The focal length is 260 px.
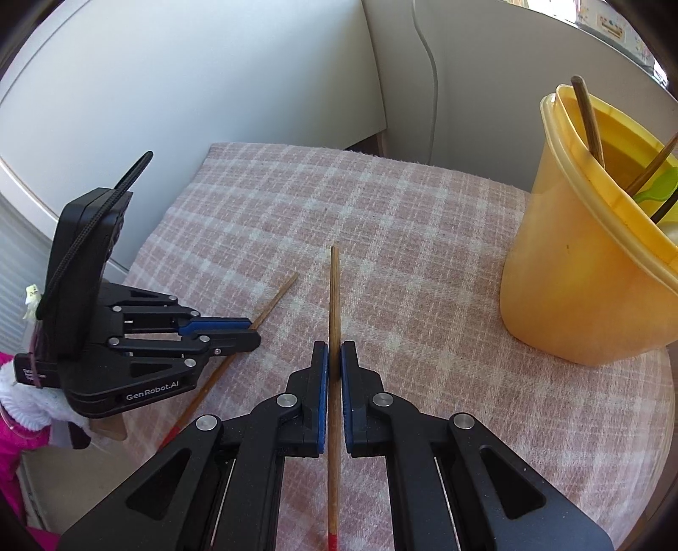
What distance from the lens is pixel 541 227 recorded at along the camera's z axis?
0.09 metres

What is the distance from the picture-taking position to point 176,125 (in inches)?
11.03

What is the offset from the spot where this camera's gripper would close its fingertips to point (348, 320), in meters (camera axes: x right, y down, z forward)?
(0.009, -0.009, 0.056)

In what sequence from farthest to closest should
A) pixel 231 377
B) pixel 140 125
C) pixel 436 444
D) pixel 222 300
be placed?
pixel 140 125, pixel 222 300, pixel 231 377, pixel 436 444

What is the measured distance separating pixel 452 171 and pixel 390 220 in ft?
0.30

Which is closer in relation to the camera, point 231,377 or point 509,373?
point 509,373

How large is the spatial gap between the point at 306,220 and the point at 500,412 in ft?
0.73

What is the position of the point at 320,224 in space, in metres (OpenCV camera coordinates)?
(-0.012, -0.051, 0.229)

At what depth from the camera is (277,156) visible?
11.47 inches

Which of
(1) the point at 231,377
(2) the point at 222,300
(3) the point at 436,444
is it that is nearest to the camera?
(3) the point at 436,444

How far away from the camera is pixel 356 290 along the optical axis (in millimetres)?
194

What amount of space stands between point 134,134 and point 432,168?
0.40 meters

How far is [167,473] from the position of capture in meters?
0.04

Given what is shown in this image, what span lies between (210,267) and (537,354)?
292 millimetres

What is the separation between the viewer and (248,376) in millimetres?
182

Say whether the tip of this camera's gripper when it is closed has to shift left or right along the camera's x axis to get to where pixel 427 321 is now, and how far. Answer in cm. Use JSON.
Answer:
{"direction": "right", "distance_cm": 6.3}

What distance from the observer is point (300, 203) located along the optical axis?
9.69 inches

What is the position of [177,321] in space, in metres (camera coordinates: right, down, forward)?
(-0.111, 0.028, 0.160)

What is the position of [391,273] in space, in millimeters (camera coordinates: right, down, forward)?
(43, -7, 193)

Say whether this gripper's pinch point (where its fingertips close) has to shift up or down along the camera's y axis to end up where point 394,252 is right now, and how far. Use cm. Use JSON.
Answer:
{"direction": "up", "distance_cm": 6.0}

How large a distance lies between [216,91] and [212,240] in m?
0.24

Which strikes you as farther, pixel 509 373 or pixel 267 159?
pixel 267 159

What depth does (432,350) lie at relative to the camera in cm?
16.2

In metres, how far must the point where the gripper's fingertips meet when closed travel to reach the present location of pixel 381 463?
0.09

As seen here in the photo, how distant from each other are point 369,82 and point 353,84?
3.7 cm

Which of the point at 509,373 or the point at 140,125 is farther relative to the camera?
the point at 140,125

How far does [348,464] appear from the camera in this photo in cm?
14.0
